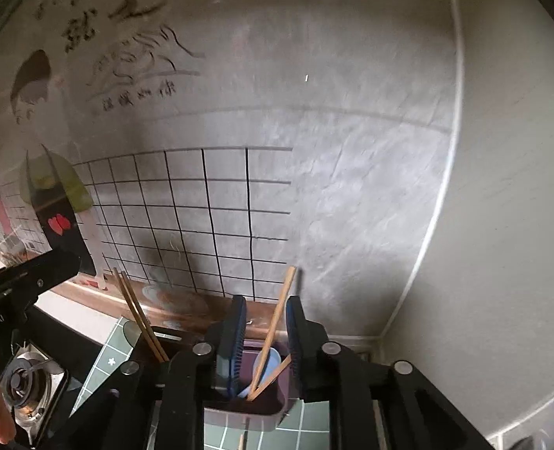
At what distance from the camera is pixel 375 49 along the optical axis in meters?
0.14

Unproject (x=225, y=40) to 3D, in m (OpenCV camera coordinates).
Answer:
(-0.039, -0.150, 0.149)

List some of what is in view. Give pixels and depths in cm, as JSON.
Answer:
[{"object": "blue spoon", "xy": [270, 366], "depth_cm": 23.1}, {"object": "purple utensil holder", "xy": [245, 409], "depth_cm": 19.4}]

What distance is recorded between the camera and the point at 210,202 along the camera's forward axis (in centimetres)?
23.1

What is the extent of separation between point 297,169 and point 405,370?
172mm

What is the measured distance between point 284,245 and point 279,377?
0.14 m

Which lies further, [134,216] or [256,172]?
[134,216]

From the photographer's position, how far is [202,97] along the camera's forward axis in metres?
0.18

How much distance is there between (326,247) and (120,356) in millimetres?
381

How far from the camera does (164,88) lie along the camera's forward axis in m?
0.17

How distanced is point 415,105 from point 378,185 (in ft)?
0.26

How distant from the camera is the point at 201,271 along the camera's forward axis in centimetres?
28.4

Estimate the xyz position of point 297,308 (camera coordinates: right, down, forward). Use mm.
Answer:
(10, 39, 109)

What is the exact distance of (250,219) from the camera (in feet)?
0.77

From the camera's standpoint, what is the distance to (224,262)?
271mm

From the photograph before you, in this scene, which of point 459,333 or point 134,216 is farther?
point 134,216

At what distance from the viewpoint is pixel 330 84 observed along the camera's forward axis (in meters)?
0.16

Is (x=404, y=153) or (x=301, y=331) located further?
(x=404, y=153)
